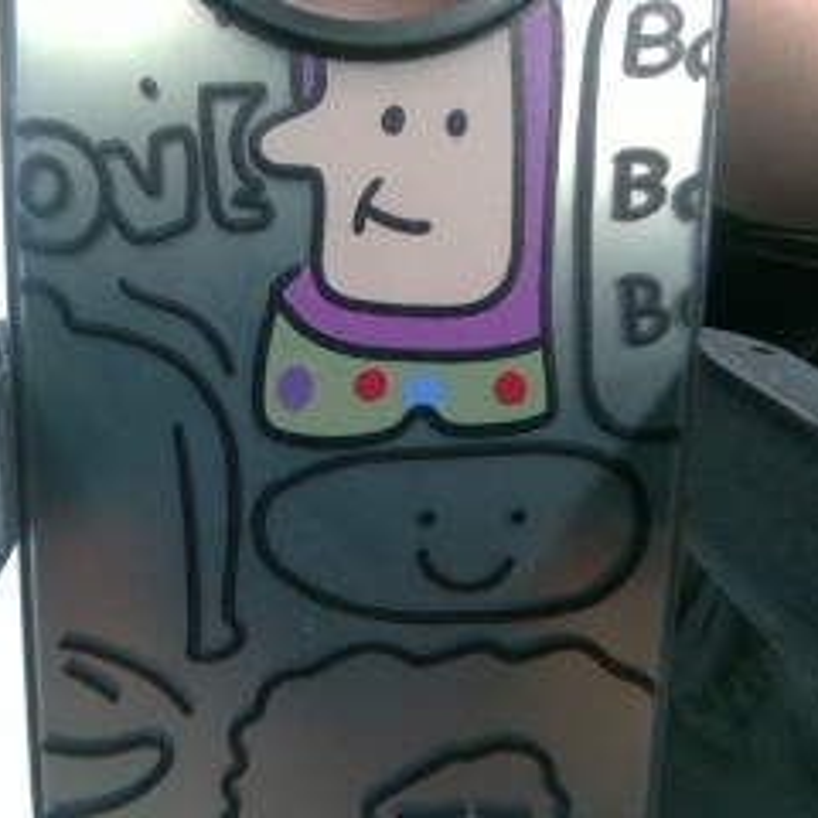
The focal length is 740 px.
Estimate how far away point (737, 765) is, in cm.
23.3
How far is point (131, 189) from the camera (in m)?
0.069
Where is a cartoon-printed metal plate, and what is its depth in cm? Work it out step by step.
Location: (352, 216)
Edges: (18, 408), (679, 408)
Size in pixels = 679 - 18 = 661 px
Actual size: about 6.8 cm
Distance from the camera = focal length * actual size / size in pixels = 740 * 6.8 / 661 = 7.6 cm
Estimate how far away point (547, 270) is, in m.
0.072
